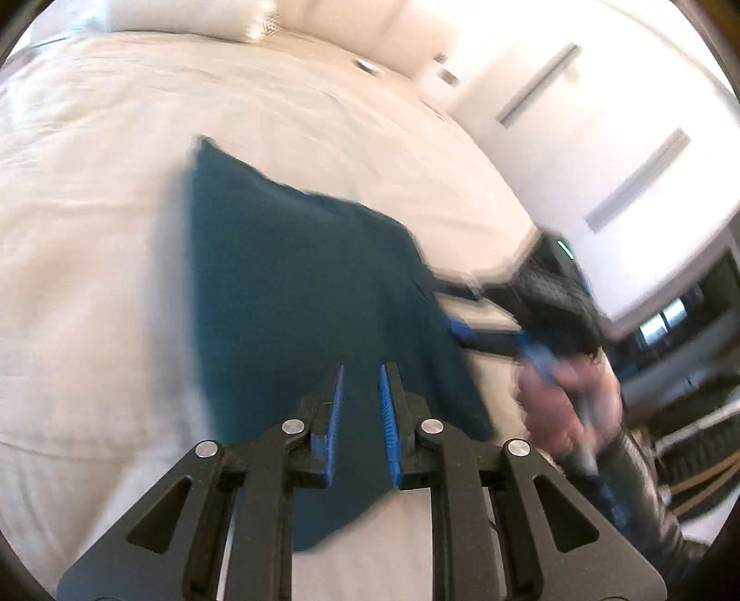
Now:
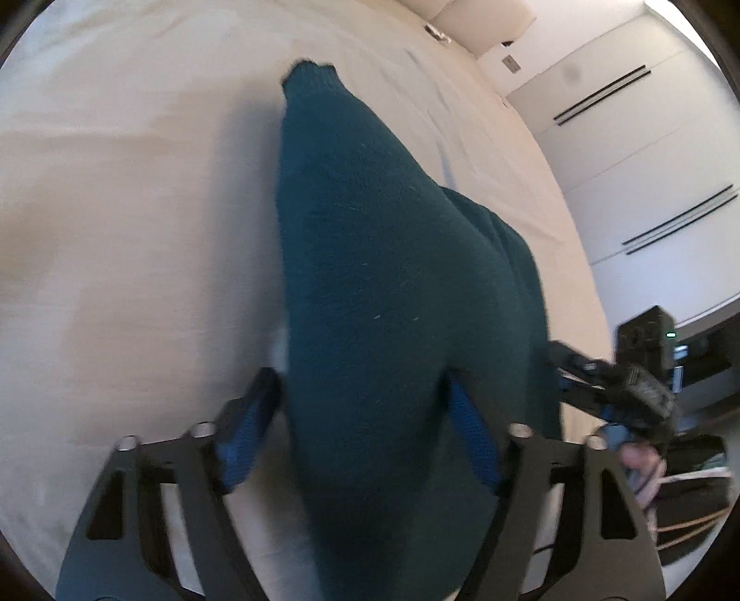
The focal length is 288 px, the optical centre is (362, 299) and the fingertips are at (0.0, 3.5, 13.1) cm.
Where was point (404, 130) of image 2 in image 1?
[310, 167]
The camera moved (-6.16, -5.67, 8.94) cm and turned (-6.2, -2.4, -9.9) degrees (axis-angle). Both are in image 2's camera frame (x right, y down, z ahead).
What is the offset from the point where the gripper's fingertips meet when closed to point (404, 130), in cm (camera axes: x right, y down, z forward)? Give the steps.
Match in image 1: (310, 167)
Lens distortion: too large to triangulate
Depth ≈ 25.7 cm
Right of the camera ≈ 4.3 cm
Down from the camera ≈ -17.4 cm
From the fingertips = (right, down, depth) − fingertips = (4.3, -17.4, 25.7) − (0.0, 3.5, 13.1) = (4.3, -20.9, 12.6) cm
Between the fingers? no
